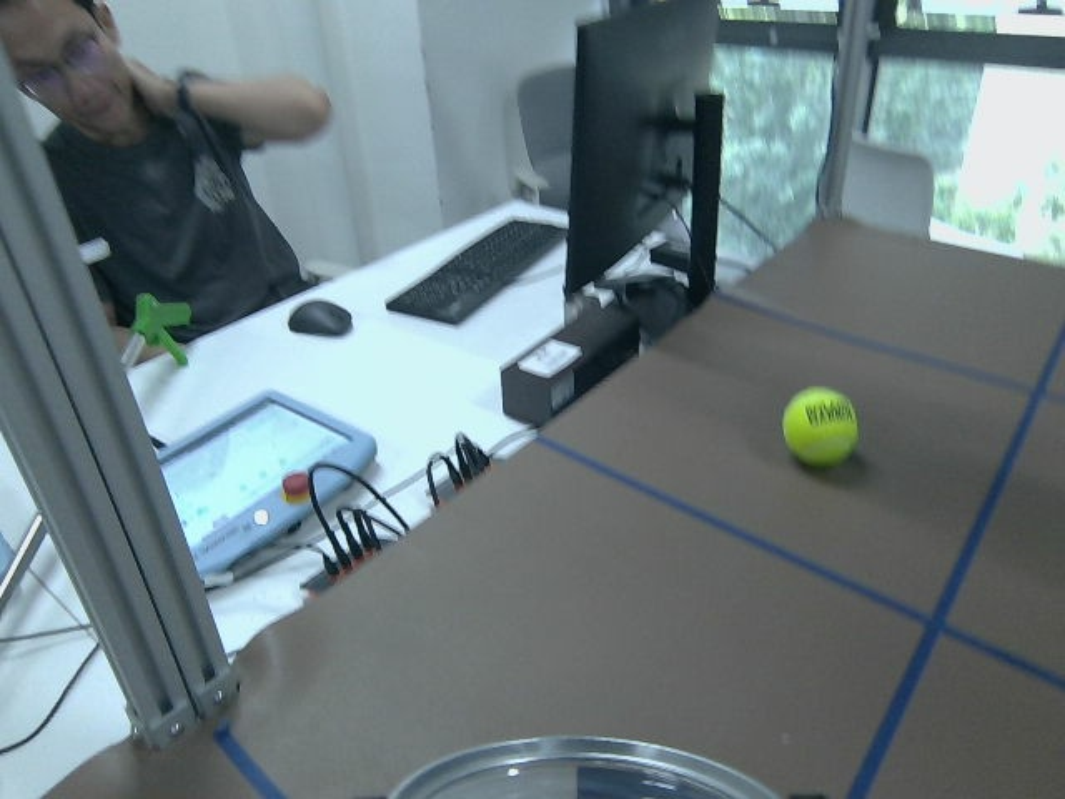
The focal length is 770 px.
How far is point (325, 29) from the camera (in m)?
2.298
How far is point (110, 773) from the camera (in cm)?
50.3
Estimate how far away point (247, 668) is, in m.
0.570
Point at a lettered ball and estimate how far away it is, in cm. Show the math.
Location: (819, 420)
Opposite edges: (820, 387), (820, 466)
Apparent size = 466 - 387 = 79 px
Physical size ≈ 7.7 cm
Distance = focal length · physical size / apparent size = 770 · 7.7 / 79 = 75.1 cm
